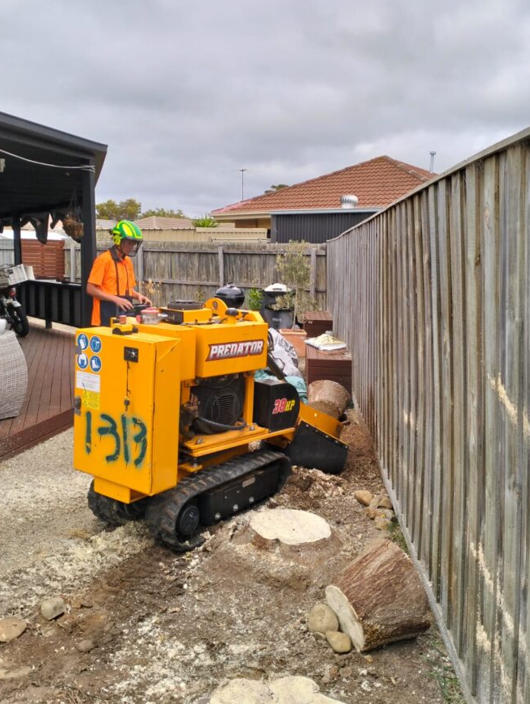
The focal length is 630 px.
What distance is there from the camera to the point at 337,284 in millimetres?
10252

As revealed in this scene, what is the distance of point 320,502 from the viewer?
4492 millimetres

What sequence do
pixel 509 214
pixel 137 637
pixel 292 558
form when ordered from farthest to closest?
pixel 292 558
pixel 137 637
pixel 509 214

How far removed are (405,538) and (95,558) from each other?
1.83m

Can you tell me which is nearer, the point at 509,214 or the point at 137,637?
the point at 509,214

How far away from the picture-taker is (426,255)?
3309mm

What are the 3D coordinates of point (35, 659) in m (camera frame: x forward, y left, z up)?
(2.77, 1.00, -1.34)

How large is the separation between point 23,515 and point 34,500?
245 mm

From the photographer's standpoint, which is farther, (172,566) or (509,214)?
(172,566)

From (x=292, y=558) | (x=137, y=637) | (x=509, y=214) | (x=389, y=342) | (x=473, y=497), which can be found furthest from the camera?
(x=389, y=342)

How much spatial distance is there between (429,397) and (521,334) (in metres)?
1.43

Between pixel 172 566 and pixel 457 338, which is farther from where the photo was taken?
pixel 172 566

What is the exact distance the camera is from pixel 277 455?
441 centimetres

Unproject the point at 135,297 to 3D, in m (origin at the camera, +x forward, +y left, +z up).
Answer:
(6.10, 1.27, 0.53)

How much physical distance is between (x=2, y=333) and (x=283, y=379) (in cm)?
311

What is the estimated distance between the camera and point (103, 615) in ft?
10.2

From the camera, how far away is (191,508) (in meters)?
3.73

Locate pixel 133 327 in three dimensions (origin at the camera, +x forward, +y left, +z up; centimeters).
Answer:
(373, 78, 15)

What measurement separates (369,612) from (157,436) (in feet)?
4.69

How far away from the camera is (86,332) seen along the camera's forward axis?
3670 mm

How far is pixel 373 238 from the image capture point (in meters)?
5.62

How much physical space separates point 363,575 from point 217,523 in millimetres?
1346

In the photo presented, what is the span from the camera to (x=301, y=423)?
191 inches
